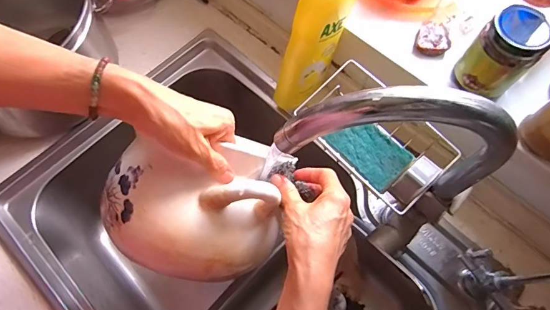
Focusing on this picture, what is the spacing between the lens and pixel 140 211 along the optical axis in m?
0.372

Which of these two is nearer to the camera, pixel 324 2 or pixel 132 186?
pixel 132 186

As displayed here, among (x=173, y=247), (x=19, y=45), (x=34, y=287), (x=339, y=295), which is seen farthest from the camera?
(x=339, y=295)

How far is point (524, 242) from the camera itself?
0.529m

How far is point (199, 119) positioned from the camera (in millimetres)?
335

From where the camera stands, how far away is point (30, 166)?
21.64 inches

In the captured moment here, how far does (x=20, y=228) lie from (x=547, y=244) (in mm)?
713

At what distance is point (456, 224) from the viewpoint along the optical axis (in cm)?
53.4

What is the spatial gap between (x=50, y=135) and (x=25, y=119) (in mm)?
43

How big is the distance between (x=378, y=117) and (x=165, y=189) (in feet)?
0.732

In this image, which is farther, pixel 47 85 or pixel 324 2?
pixel 324 2

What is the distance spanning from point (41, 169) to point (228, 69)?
1.092ft

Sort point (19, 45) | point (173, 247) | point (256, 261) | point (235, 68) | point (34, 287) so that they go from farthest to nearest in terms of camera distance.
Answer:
1. point (235, 68)
2. point (34, 287)
3. point (256, 261)
4. point (173, 247)
5. point (19, 45)

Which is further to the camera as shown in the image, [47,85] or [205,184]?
[205,184]

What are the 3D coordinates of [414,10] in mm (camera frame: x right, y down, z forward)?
(194, -201, 525)

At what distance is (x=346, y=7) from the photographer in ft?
1.544

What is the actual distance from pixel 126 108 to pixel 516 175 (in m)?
0.471

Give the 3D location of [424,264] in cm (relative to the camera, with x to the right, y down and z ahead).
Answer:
(20.4, 14.9, 51.9)

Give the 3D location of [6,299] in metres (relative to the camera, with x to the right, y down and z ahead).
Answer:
(-0.353, 0.190, 0.487)

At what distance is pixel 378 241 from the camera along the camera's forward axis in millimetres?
472

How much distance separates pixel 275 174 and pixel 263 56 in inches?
12.90

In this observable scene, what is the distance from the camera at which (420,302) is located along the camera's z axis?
22.36 inches

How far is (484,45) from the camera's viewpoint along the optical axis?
0.428m
